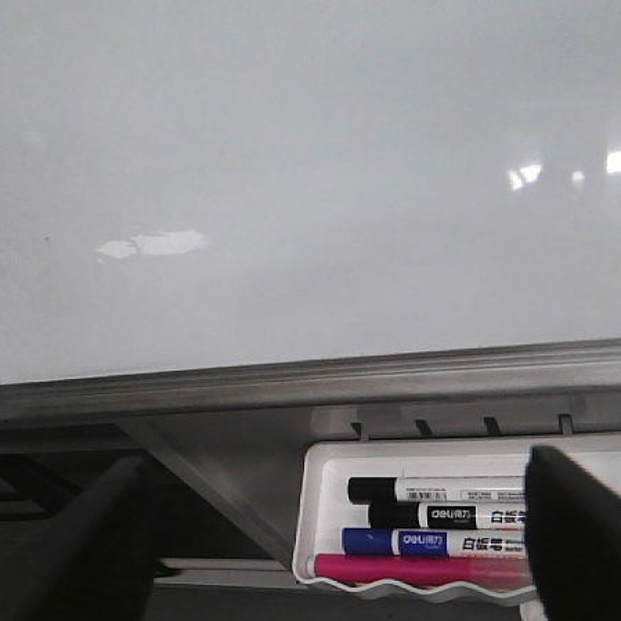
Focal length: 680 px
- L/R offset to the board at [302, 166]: 1.1 cm to the left
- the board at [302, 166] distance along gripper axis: 16.9 cm
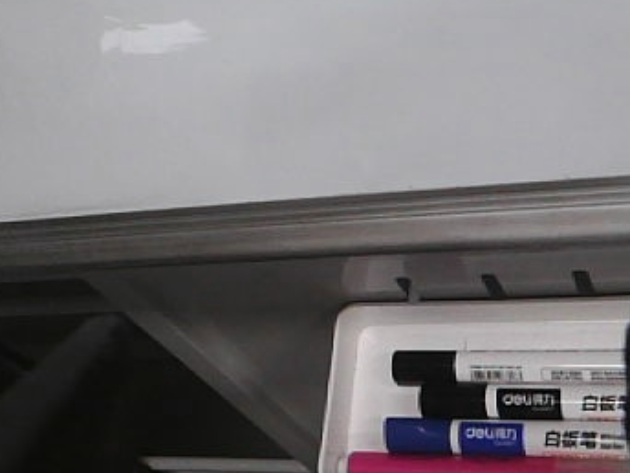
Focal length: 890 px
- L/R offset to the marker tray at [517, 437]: 6.2 cm to the right
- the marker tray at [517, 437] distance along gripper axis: 21.0 cm
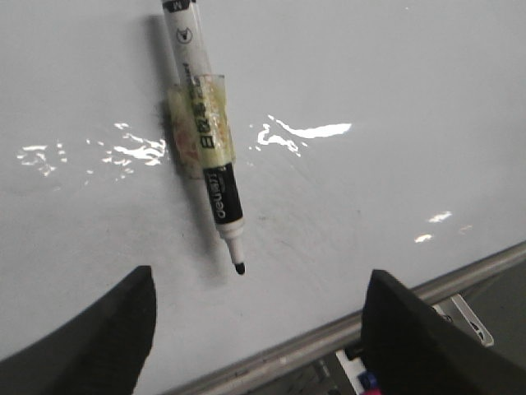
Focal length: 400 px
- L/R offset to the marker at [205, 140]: 2.5 cm to the left
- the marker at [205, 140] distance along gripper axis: 8.1 cm
